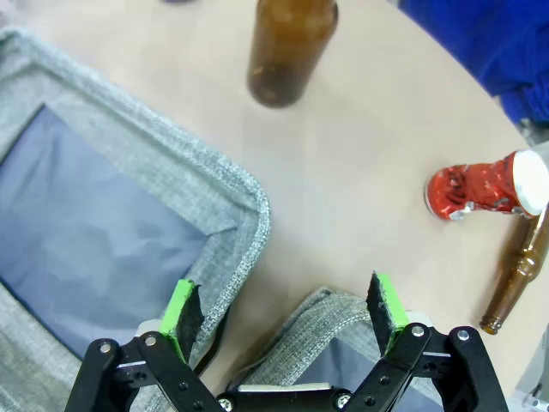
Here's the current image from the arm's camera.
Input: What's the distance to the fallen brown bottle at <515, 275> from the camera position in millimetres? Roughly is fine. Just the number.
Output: 264
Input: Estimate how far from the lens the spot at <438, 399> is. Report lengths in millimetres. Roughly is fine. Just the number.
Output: 264
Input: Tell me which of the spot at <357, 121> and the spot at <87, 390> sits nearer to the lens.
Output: spot at <87, 390>
